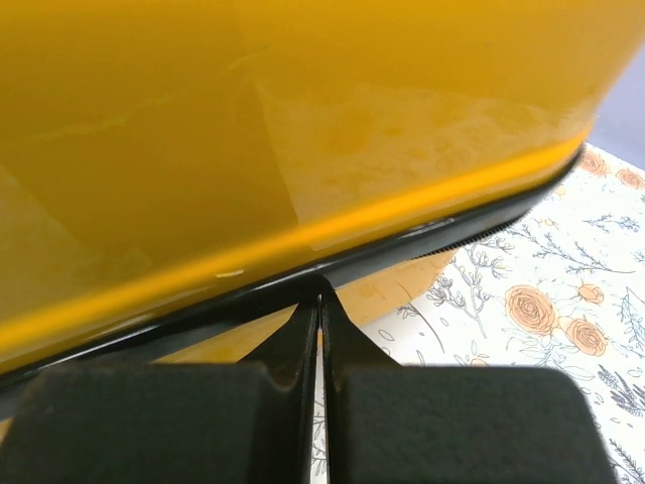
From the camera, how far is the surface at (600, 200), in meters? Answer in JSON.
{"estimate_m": 0.360}
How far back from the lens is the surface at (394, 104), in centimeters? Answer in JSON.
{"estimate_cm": 8.0}
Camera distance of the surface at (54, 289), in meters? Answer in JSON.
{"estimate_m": 0.079}
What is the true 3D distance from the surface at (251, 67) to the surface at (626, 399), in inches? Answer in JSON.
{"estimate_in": 12.1}
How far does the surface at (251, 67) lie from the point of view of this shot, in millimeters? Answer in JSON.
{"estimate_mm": 63}
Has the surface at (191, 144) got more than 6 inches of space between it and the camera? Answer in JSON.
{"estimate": false}
